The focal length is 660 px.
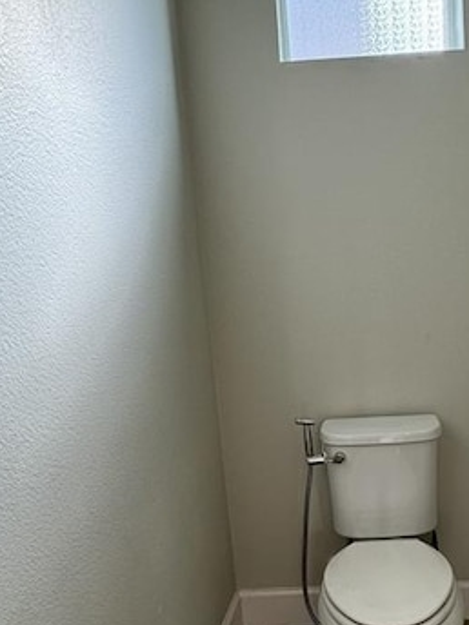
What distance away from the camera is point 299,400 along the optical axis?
206 centimetres

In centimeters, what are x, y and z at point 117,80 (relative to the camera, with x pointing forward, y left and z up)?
(154, 23, 48)

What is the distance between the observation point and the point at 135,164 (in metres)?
1.61

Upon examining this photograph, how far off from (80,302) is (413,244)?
3.63 ft

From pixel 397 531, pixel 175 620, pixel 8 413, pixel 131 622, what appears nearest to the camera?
pixel 8 413

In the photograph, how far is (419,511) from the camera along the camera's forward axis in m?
1.85

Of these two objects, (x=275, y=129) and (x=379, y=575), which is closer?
(x=379, y=575)

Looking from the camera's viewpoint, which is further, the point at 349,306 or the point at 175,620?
the point at 349,306

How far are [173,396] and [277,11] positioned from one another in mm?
1169

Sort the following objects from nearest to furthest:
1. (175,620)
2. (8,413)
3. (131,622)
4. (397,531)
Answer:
(8,413) → (131,622) → (175,620) → (397,531)

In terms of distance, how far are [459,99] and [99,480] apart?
148 cm

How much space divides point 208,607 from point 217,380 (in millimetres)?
686

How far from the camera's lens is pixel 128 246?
1.51 metres

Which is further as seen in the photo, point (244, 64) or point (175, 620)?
point (244, 64)

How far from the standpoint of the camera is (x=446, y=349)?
1972mm

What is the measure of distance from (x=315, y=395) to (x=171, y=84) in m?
0.98

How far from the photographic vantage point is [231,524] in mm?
2149

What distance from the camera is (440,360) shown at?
1976 millimetres

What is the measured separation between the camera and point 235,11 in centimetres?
204

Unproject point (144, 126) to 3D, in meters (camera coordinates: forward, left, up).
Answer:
(1.69, 0.20, 0.43)

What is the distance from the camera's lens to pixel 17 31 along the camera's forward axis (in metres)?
1.12

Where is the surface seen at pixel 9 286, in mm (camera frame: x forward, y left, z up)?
(1014, 309, 28)

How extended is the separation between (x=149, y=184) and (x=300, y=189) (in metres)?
0.52
